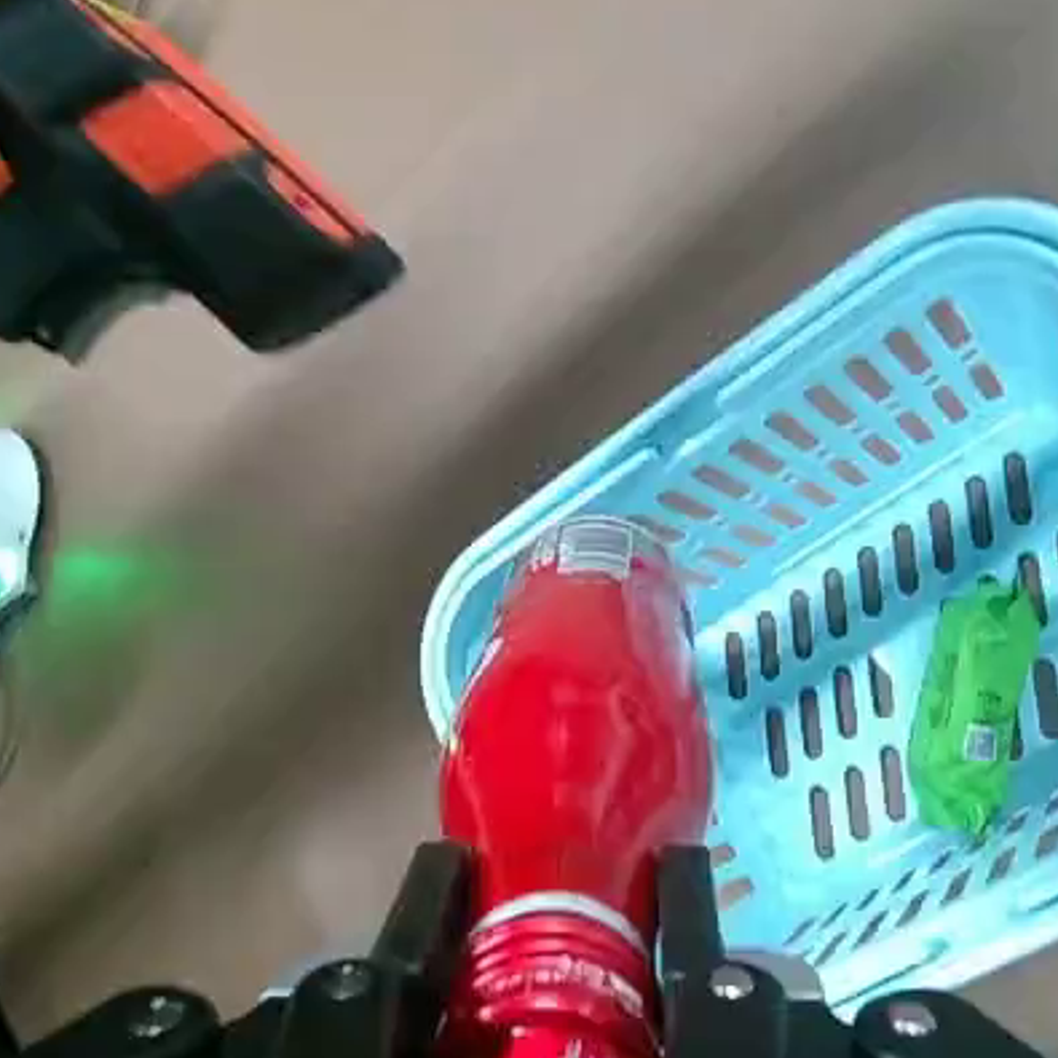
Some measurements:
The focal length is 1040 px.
Operator: Set the gripper width for the green snack: how wide is it?
Options: 4 centimetres | 7 centimetres
Robot: 4 centimetres
Operator: Okay, and how long is the green snack?
Options: 12 centimetres | 8 centimetres | 5 centimetres | 3 centimetres
Robot: 12 centimetres
Operator: Say the depth of the green snack.
Options: 91 centimetres | 47 centimetres
Robot: 47 centimetres
Operator: I need the actual distance from the green snack seen at (987, 630) to the blue basket seen at (981, 403), not the on-screen one.
Options: 37 centimetres | 25 centimetres | 11 centimetres | 17 centimetres
Robot: 11 centimetres
